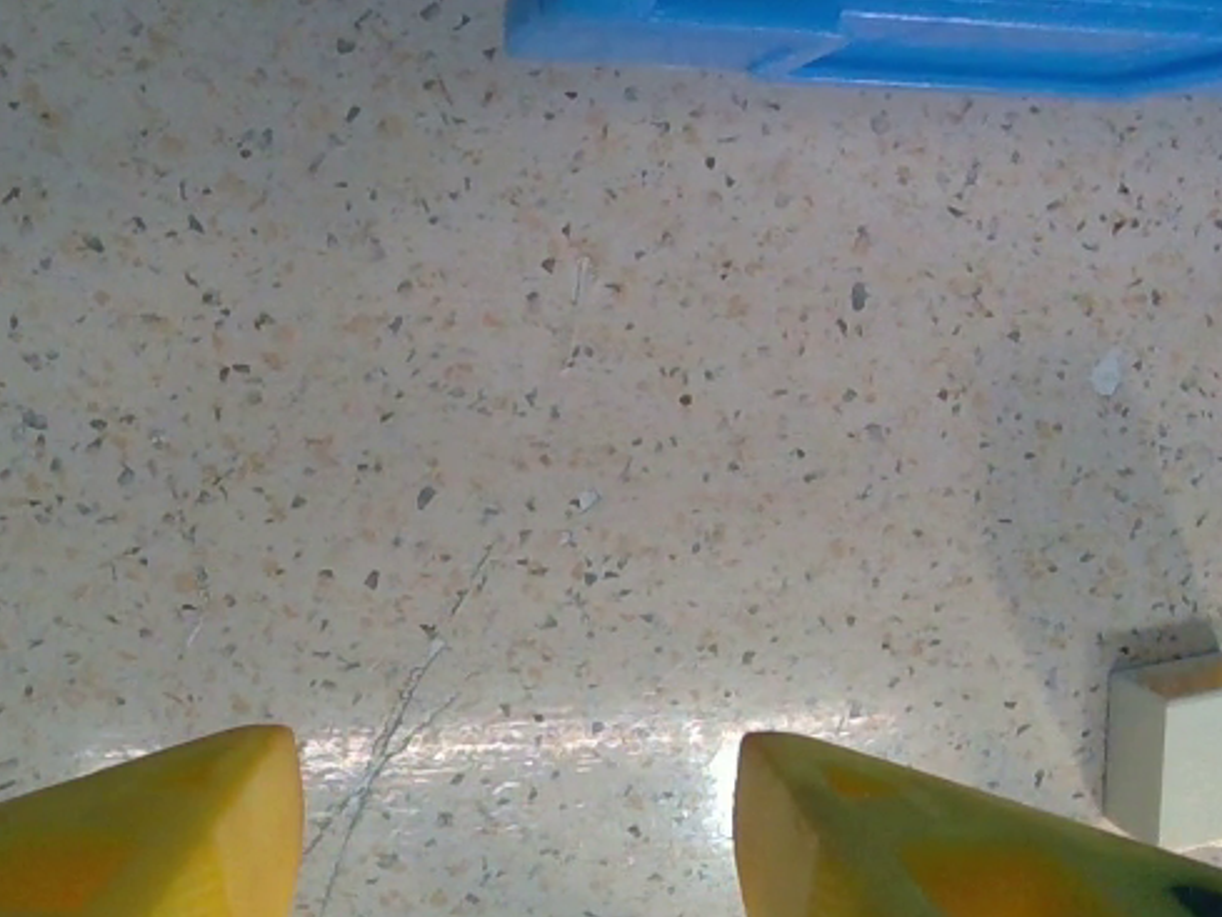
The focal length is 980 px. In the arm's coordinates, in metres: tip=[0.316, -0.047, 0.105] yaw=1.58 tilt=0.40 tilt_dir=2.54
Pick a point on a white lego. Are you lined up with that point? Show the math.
White lego: at (1195, 748)
Spot straight below the gripper: (402, 533)
Gap right in the picture ≈ 0.172 m
Gap up in the picture ≈ -0.056 m
Picture right, in the arm's axes = (cos(yaw), sin(yaw)) = (cos(1.58), sin(1.58)) = (-0.009, 1.000)
Picture up, in the arm's axes = (-sin(yaw), cos(yaw)) = (-1.000, -0.009)
Move = gap right * picture right + gap up * picture up = 0.172 * (-0.009, 1.000) + (-0.056) * (-1.000, -0.009) = (0.054, 0.173) m
Target = tip + move = (0.316, -0.047) + (0.054, 0.173) = (0.370, 0.126) m
Length of the move = sqrt(0.054^2 + 0.173^2) = 0.181 m
Lined up (within 0.02 m)? 0.181 >= 0.02, so no
